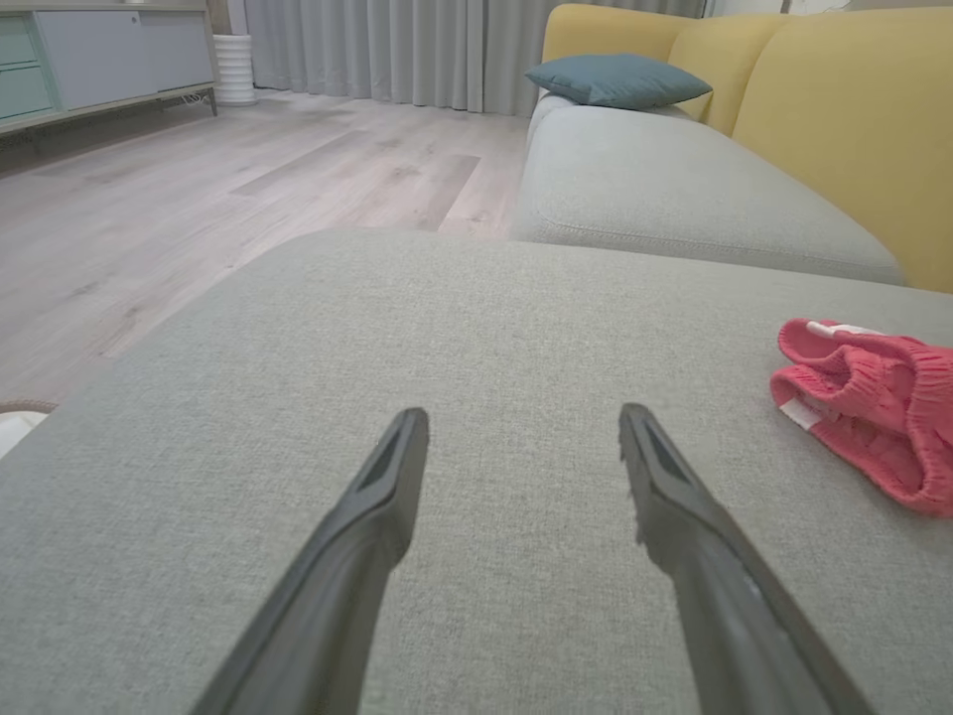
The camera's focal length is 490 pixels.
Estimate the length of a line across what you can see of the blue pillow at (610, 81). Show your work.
True size ≈ 58.8 cm
Opposite edges: (533, 81), (704, 81)
Size in the image = 704 − 533 = 171 px
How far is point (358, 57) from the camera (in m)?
3.302
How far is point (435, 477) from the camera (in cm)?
22.4
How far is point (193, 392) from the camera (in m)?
0.263
